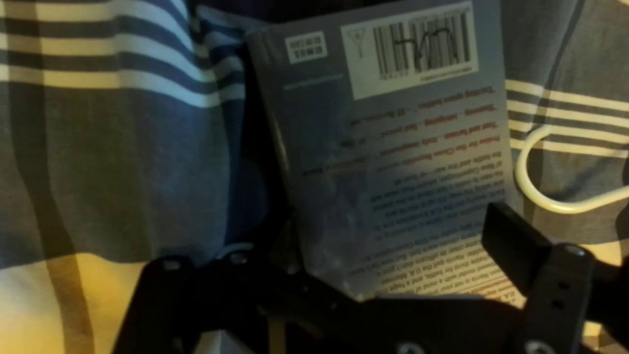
between the point at (391, 191) and the point at (3, 78) which is further from camera -> the point at (391, 191)
How far off is the point at (414, 208) from whoever took this picture? A rough figure will do. -> around 163 millimetres
Compute the depth of the point at (300, 145) in camera coordinates. A rough figure will do. -> around 141 millimetres
I need to know if the point at (68, 159) is closer than 270 millimetres to the camera. -> yes
What's the camera depth reading for the point at (225, 61)? A rough figure will do. -> around 131 millimetres
